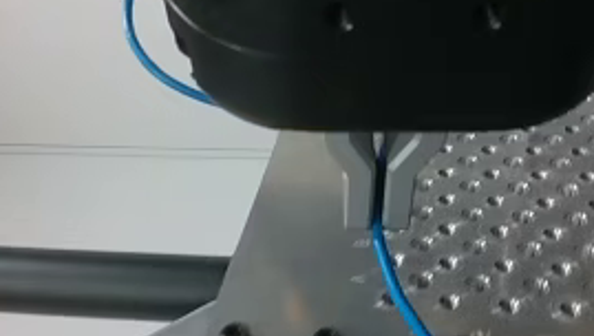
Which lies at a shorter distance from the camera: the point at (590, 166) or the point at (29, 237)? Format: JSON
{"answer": "point at (590, 166)"}
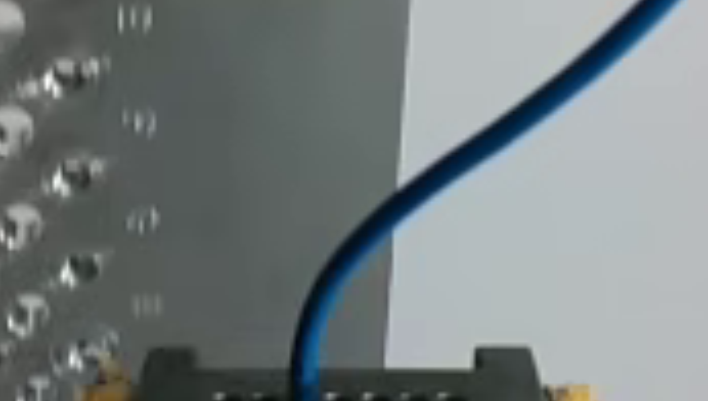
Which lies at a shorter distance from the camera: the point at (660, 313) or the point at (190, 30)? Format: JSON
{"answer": "point at (190, 30)"}
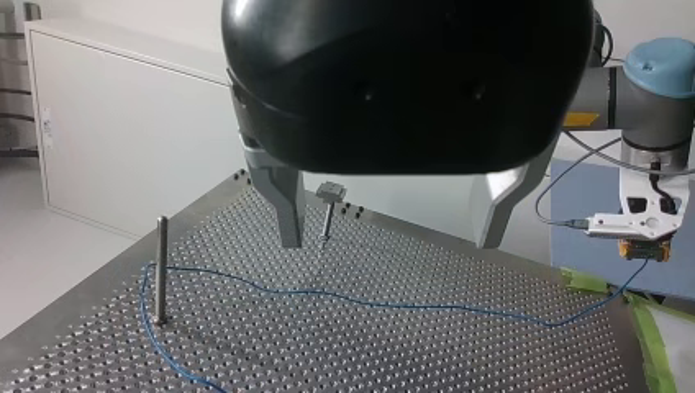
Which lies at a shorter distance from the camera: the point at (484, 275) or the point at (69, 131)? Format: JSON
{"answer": "point at (484, 275)"}
